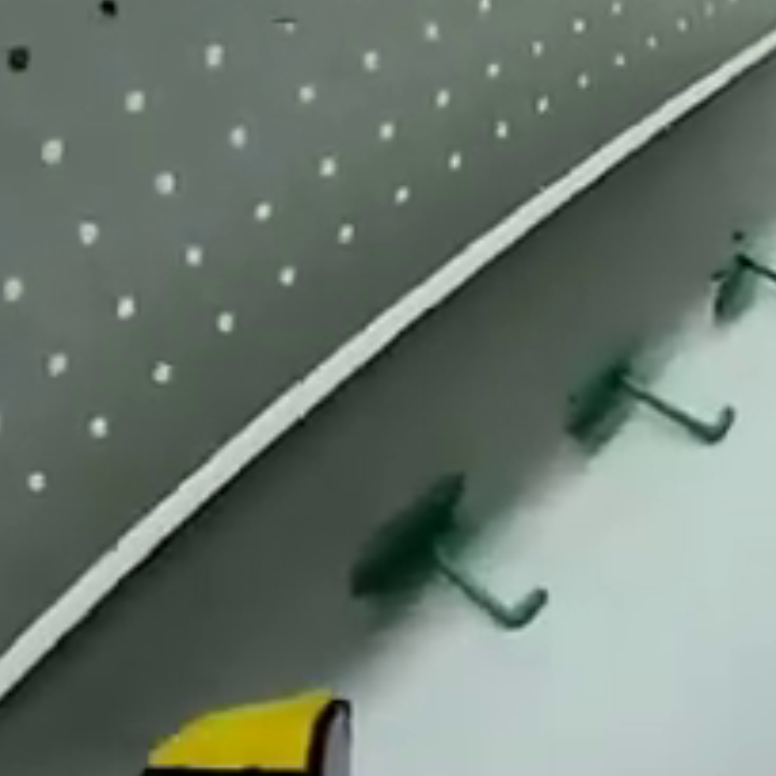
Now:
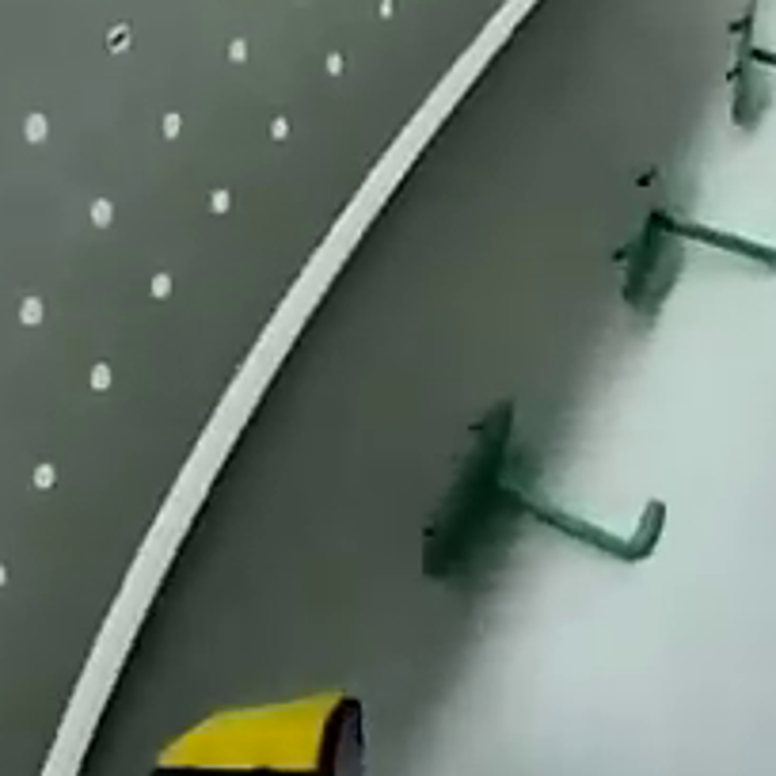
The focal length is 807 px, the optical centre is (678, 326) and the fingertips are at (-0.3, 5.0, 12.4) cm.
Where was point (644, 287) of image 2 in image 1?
[590, 429]
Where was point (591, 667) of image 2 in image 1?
[452, 701]
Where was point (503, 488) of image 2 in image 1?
[432, 549]
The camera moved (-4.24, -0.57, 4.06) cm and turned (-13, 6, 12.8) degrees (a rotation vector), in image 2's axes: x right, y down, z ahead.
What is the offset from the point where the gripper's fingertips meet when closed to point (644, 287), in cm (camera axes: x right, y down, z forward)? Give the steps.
Same point in image 1: (590, 429)
Lens distortion: small
With the camera's turn undone = (590, 429) rotated by (13, -6, -12.8) degrees = (509, 273)
Parallax in x = 509 - 644 = -135 px
Pixels from centre = 509 - 678 = -169 px
Depth = (focal length * move right - pixels from centre * move ahead) / parallax = (807 * (-4.24) - (-169) * 4.06) / (-135) = (-3421.68 - (-686.14)) / (-135) = -2735.54 / (-135) = 20.3 cm
Right of the camera = (x - centre x) * depth / focal length = (644 - 678) * 20.3 / 807 = -0.9 cm
Down from the camera = (y - centre y) * depth / focal length = (287 - 326) * 20.3 / 807 = -1.0 cm
Offset = (right, down, depth) - fingertips = (-0.9, -1.0, 20.3) - (-0.3, 5.0, 12.4) = (-0.6, -6.0, 7.9) cm
Would closing now pinch that exact spot? no
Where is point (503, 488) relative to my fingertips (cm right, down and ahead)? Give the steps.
Same point in image 1: (432, 549)
Lens distortion: large, but it has little effect on this depth
With the camera's turn undone = (432, 549) rotated by (13, -6, -12.8) degrees = (385, 423)
Parallax in x = 385 - 503 = -118 px
Pixels from centre = 385 - 678 = -293 px
Depth = (focal length * move right - pixels from centre * move ahead) / parallax = (807 * (-4.24) - (-293) * 4.06) / (-118) = (-3421.68 - (-1189.58)) / (-118) = -2232.1 / (-118) = 18.9 cm
Right of the camera = (x - centre x) * depth / focal length = (503 - 678) * 18.9 / 807 = -4.1 cm
Down from the camera = (y - centre y) * depth / focal length = (488 - 326) * 18.9 / 807 = 3.8 cm
Offset = (right, down, depth) - fingertips = (-4.1, 3.8, 18.9) - (-0.3, 5.0, 12.4) = (-3.8, -1.2, 6.5) cm
Would closing now pinch that exact spot? no
